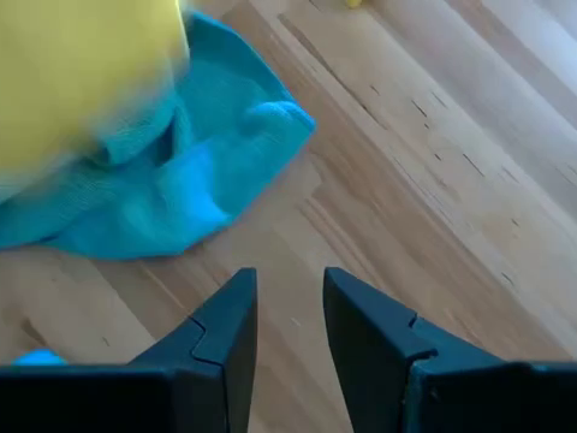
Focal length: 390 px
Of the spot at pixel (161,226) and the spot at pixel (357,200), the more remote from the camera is the spot at pixel (357,200).
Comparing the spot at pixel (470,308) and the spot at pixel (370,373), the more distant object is the spot at pixel (470,308).
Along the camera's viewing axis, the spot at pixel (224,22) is 9.3 in out.
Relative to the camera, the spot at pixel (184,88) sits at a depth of 8.7 in.
